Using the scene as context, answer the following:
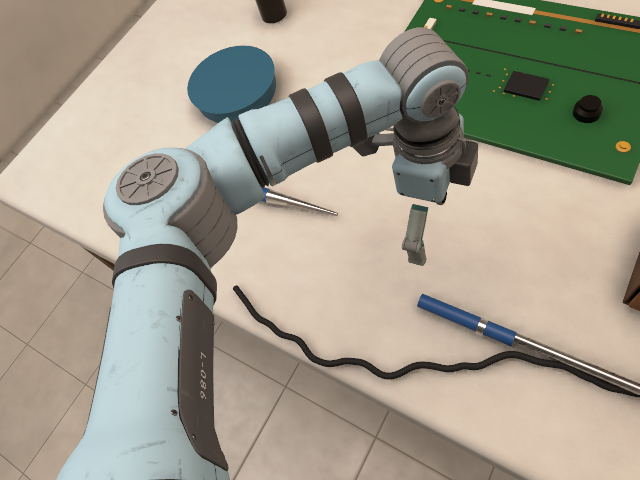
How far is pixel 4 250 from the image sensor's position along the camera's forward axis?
197.9 centimetres

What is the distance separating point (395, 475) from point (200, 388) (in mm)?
1191

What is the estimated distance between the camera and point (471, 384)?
2.303 feet

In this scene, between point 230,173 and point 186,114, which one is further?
point 186,114

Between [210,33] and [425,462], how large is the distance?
120.2 centimetres

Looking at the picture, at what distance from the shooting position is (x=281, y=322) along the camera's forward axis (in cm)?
80.0

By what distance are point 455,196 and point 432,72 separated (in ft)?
1.534

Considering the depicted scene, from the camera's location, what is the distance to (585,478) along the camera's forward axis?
62.5 cm

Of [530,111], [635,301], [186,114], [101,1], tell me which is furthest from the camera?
[101,1]

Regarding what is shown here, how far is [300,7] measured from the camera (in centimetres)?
114.9

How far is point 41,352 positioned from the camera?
1732 millimetres

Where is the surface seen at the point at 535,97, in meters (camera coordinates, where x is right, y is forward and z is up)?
(0.375, 0.884, 0.248)

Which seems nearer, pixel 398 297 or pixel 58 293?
pixel 398 297

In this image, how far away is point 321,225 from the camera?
869mm

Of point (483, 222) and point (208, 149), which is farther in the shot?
point (483, 222)

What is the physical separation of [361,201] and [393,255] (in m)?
0.119

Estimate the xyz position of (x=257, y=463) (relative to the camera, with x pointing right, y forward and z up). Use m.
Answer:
(-0.175, 1.427, -0.627)

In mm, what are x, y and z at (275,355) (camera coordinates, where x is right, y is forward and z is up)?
(-137, 1564, -355)

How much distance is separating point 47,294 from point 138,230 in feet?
5.660

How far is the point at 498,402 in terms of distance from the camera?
0.685 m

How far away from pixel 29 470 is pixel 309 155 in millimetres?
1617

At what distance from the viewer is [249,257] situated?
0.867 metres

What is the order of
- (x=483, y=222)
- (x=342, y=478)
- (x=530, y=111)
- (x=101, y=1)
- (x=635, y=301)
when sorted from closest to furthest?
(x=635, y=301)
(x=483, y=222)
(x=530, y=111)
(x=342, y=478)
(x=101, y=1)
